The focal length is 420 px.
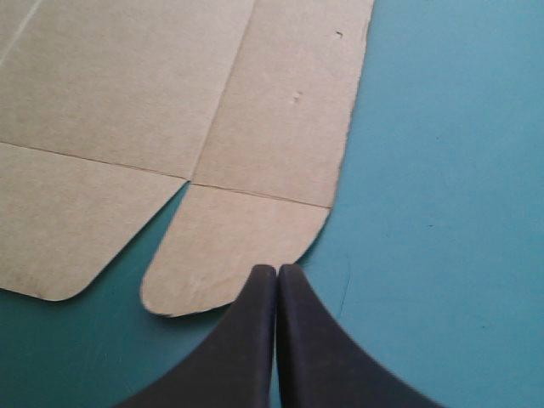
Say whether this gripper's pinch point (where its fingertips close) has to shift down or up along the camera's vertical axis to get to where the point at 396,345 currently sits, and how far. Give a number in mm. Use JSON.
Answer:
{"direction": "down", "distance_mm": 53}

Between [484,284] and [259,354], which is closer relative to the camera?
[259,354]

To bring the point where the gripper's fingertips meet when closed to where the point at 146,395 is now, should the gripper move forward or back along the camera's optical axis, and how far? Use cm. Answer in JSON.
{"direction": "back", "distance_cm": 6.2}

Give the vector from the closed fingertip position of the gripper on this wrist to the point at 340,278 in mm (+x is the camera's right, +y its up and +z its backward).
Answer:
(38, -22, -118)

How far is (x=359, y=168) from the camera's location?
0.279 m

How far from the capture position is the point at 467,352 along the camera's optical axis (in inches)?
8.65

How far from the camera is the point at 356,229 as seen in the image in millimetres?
256

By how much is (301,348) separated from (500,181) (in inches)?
9.55

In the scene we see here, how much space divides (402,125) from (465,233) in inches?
3.42

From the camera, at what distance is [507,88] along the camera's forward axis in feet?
1.031

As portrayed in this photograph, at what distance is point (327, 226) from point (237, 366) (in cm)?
19.0

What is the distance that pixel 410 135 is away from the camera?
0.293 m

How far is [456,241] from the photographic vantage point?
25.0 centimetres

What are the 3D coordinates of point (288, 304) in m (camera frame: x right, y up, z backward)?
(0.004, -0.027, -0.095)

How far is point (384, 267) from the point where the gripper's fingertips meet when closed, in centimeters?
13.8

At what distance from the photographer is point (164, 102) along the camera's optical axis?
0.303 metres

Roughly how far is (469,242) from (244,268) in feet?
0.438

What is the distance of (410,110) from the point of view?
0.304 m

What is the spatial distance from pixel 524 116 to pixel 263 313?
0.942ft

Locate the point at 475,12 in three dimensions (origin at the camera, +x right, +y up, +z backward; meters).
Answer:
(0.173, 0.146, -0.360)

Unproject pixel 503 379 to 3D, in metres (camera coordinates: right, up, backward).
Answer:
(0.117, -0.098, -0.213)

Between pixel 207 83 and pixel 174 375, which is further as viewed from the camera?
pixel 207 83

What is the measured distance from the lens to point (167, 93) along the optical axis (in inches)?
12.09

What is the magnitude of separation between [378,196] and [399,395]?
0.212m

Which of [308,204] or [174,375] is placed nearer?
[174,375]
